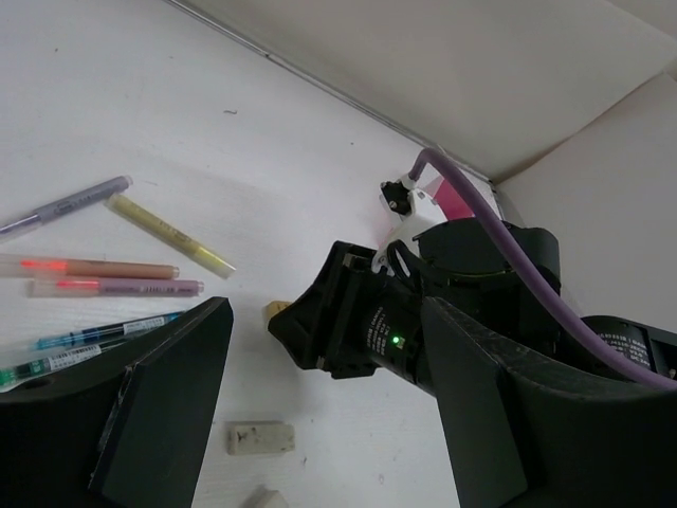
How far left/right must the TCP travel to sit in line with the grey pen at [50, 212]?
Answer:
Left by 0.207 metres.
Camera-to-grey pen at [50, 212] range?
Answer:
0.300 metres.
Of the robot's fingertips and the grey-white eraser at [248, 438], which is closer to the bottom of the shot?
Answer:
The grey-white eraser at [248, 438].
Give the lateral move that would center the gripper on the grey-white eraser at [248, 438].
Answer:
Left by 0.066 metres.
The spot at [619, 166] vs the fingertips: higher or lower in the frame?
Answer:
Higher.
